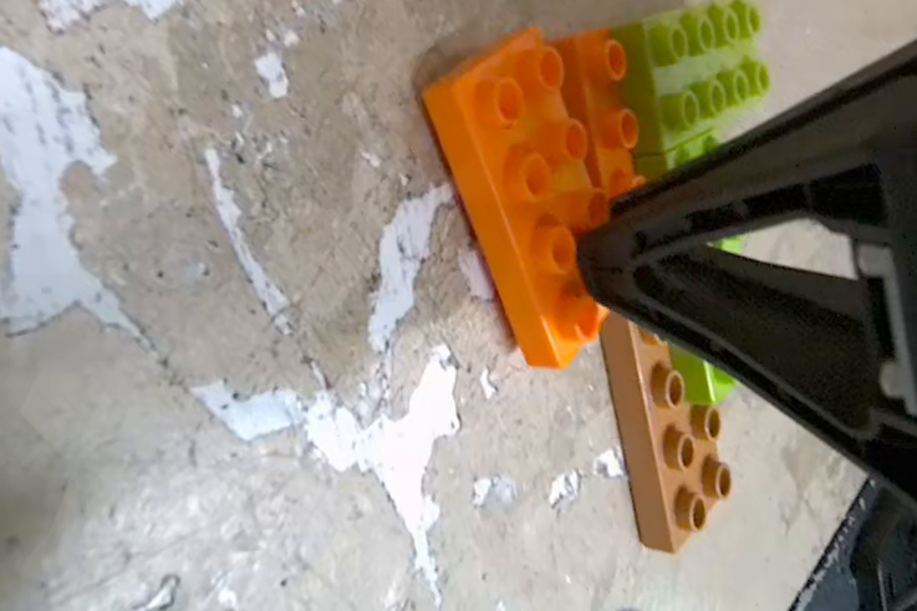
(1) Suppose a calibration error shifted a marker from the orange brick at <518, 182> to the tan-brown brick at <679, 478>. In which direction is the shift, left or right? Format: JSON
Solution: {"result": "right"}
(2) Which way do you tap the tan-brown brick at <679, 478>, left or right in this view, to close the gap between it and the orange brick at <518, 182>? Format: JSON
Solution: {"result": "left"}
